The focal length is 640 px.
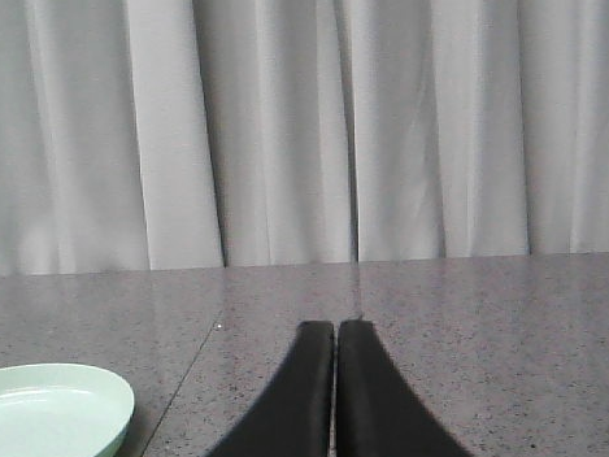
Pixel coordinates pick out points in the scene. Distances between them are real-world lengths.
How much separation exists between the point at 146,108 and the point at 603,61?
0.565 m

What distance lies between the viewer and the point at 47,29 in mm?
755

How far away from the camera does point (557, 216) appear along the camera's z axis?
786 mm

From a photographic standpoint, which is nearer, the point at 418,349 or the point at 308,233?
the point at 418,349

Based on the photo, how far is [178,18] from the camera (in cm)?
72.9

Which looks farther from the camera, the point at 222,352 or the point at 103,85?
the point at 103,85

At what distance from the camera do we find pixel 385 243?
798 mm

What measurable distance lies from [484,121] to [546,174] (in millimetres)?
110

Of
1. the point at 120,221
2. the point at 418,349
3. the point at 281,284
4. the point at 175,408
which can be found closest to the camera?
the point at 175,408

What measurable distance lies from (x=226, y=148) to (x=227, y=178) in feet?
0.123

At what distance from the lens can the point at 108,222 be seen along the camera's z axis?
2.703 ft

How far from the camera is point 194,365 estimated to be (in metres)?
0.540

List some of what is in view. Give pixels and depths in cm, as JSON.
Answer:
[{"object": "plate", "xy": [7, 442], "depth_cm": 44.4}]

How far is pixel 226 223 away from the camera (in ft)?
2.685

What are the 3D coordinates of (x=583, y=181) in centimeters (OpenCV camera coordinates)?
(33.6, -5.7, 76.3)

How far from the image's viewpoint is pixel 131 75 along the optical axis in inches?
30.23

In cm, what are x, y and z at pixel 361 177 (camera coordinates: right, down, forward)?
(6.9, -6.2, 77.3)

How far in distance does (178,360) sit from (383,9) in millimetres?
443
